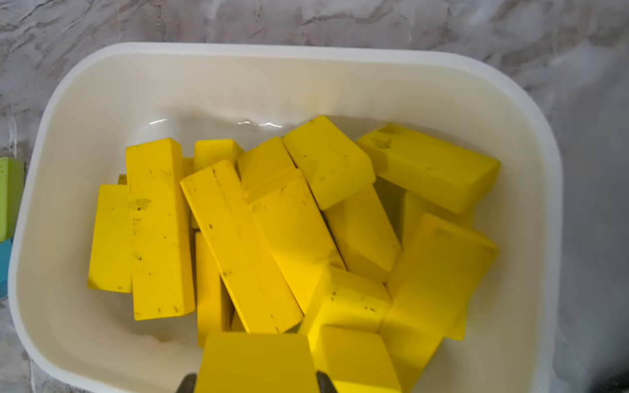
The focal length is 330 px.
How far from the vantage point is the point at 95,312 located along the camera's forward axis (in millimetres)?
179

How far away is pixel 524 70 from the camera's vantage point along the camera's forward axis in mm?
217

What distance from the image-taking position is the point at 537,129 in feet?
0.476

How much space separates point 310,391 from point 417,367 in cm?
10.9

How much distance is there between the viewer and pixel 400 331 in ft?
0.522

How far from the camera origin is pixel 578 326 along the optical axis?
197 mm

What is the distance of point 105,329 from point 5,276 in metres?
0.088

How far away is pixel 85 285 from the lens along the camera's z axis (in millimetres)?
181

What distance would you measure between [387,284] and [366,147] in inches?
2.45

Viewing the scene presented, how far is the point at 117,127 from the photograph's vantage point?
0.196m

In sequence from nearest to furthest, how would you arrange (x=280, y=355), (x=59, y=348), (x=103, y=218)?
(x=280, y=355) < (x=59, y=348) < (x=103, y=218)

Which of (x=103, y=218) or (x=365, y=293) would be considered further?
(x=103, y=218)

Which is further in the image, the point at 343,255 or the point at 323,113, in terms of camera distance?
the point at 323,113

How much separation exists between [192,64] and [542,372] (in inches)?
7.56

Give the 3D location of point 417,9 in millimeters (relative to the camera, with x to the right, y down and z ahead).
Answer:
(60, -108, 222)

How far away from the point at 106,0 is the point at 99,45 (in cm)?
3.4

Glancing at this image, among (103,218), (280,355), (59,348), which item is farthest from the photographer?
(103,218)

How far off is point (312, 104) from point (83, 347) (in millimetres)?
174

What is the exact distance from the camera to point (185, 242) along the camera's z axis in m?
0.168

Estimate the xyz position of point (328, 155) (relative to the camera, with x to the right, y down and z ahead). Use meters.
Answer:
(0.005, -0.019, 0.170)

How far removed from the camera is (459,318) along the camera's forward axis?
0.165 metres

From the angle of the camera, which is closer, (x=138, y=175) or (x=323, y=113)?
(x=138, y=175)

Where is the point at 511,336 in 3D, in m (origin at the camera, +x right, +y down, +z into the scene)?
(0.076, 0.052, 0.147)
